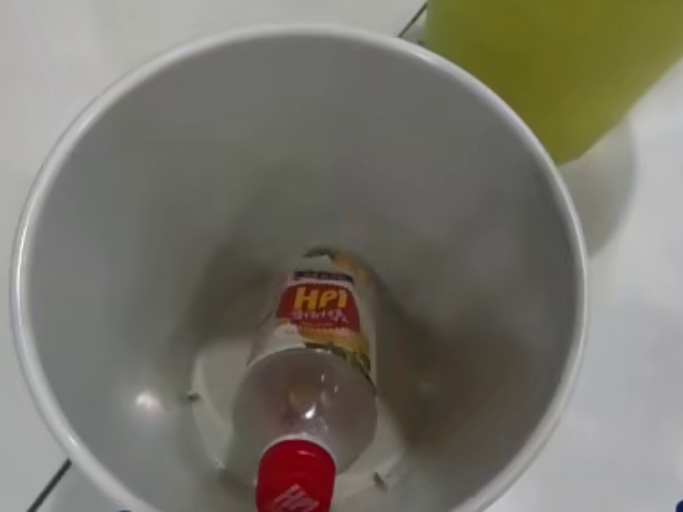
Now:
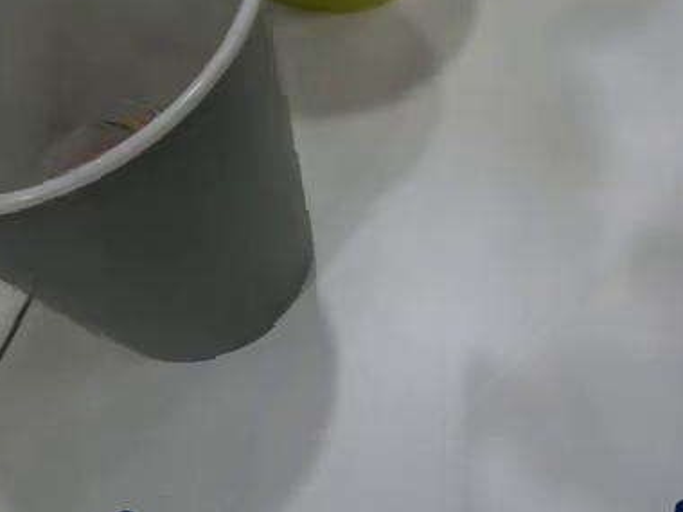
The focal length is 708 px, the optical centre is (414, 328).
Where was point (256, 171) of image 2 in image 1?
[469, 462]
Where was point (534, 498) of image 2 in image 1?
out of view
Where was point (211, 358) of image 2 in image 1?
hidden
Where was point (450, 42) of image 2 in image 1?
[596, 236]
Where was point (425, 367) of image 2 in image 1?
out of view
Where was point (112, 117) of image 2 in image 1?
[275, 248]
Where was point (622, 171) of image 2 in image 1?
out of view
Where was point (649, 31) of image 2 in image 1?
out of view
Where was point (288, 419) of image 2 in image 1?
out of view
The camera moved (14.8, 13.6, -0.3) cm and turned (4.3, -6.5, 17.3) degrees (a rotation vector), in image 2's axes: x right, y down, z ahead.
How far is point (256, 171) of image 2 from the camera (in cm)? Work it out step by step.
Same point in image 1: (469, 462)
Lens distortion: small
Corrected for the turn = (469, 462) rotated by (-4.3, 6.5, -17.3) degrees = (598, 485)
Parallax in x = 598 - 256 = 342 px
Pixels from centre = 598 - 414 = 184 px
Depth = (focal length * move right - pixels from centre * move ahead) / parallax = (708 * 14.8 - 184 * (-0.3)) / 342 = (10478.4 - (-55.2)) / 342 = 10533.6 / 342 = 30.8 cm
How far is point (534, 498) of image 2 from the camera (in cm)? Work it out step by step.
Same point in image 1: out of view, so can't triangulate
Depth: about 40.4 cm
